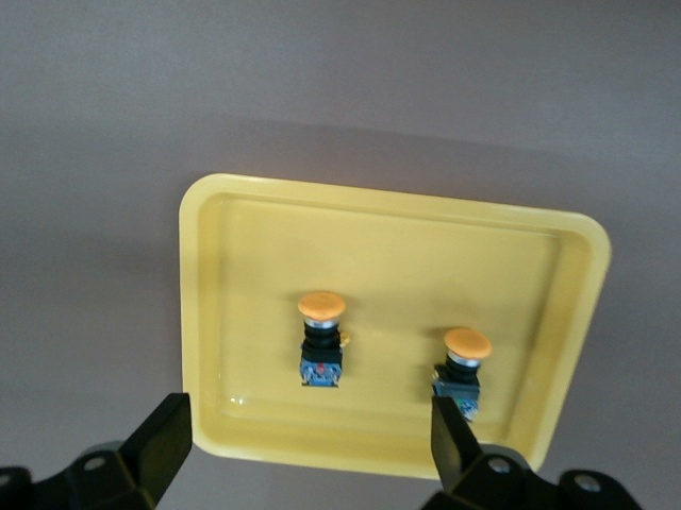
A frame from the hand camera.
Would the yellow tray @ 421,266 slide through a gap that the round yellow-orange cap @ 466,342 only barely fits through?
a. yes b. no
b
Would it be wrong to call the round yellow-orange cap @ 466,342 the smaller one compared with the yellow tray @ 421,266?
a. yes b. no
b
